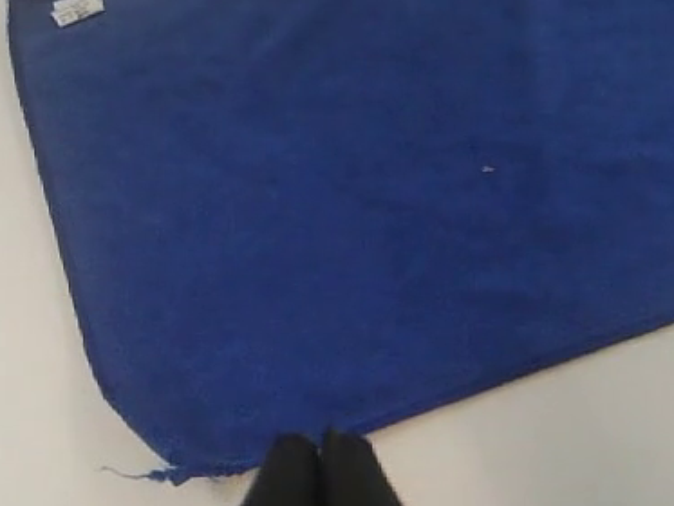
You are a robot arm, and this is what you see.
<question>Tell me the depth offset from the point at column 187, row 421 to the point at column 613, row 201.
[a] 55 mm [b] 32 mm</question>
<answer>a</answer>
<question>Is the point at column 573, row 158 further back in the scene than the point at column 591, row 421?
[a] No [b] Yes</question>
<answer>b</answer>
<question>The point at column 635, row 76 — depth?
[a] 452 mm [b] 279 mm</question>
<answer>a</answer>
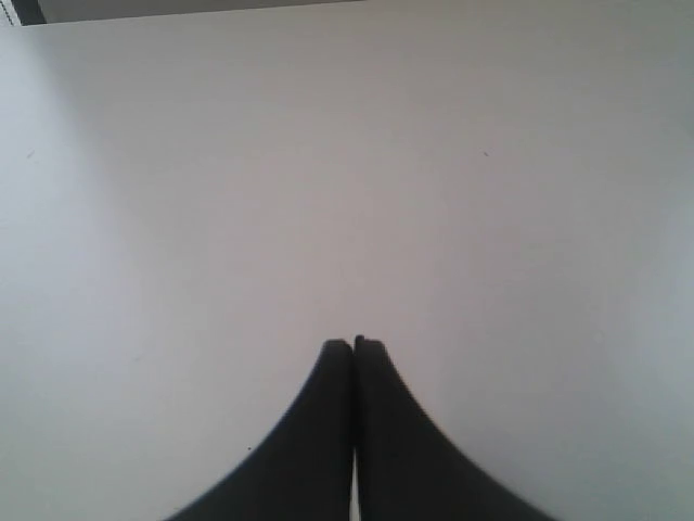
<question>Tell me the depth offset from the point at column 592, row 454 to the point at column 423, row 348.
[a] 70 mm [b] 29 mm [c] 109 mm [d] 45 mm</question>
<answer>d</answer>
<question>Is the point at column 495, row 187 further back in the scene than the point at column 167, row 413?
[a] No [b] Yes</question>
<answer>b</answer>
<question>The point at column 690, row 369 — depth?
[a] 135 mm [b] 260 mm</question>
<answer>b</answer>
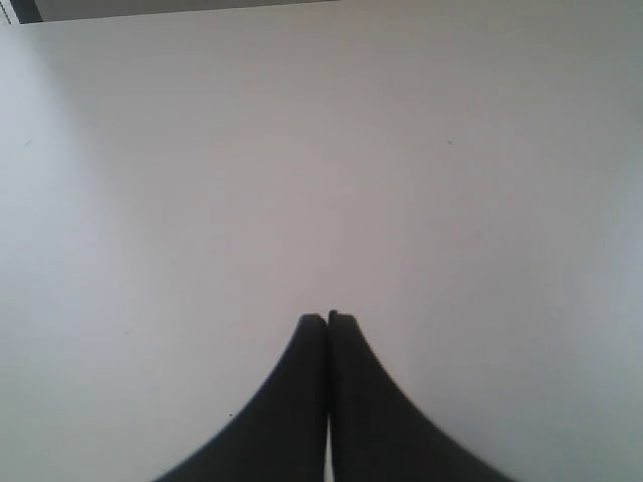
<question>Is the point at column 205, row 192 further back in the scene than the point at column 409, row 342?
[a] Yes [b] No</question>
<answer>a</answer>
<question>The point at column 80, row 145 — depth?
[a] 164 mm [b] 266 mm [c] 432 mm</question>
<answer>c</answer>
